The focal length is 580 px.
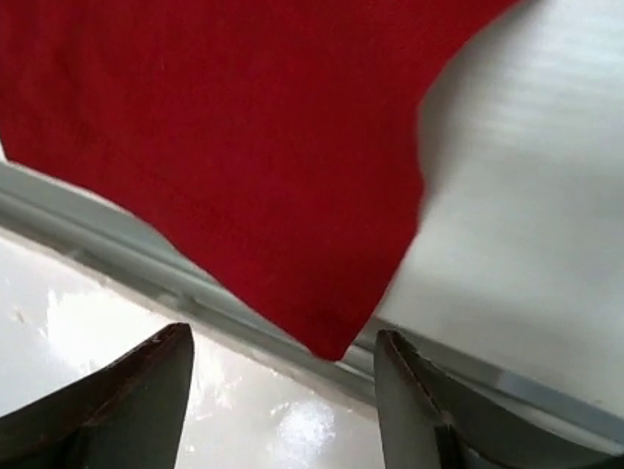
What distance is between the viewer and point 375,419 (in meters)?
0.195

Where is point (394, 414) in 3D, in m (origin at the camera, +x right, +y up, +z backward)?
(0.017, -0.038, -0.118)

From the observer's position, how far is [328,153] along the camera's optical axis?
16.4 centimetres

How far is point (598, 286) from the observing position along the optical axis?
0.147 m

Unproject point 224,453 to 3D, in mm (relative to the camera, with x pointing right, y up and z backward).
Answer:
(-38, -97, -246)

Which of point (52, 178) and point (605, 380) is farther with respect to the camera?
point (52, 178)

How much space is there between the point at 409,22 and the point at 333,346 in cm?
10.5

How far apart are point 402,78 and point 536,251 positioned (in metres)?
0.057

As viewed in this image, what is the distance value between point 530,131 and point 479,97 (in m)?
0.015

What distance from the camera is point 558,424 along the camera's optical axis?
0.169 metres

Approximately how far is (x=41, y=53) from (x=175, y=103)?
5.9 centimetres

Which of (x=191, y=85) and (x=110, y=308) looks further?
(x=110, y=308)

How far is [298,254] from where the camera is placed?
18.5 centimetres

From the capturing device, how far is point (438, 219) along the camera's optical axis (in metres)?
0.160

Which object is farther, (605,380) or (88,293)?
(88,293)

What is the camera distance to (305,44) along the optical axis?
15.4cm

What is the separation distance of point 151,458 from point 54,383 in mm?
208

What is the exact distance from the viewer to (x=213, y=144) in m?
0.183

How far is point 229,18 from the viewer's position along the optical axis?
0.162 metres

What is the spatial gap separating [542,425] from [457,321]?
42mm

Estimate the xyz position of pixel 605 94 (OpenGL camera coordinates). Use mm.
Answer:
(65, 31, -129)

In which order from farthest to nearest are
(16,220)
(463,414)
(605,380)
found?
1. (16,220)
2. (605,380)
3. (463,414)

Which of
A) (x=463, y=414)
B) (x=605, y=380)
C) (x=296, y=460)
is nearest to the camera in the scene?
(x=463, y=414)
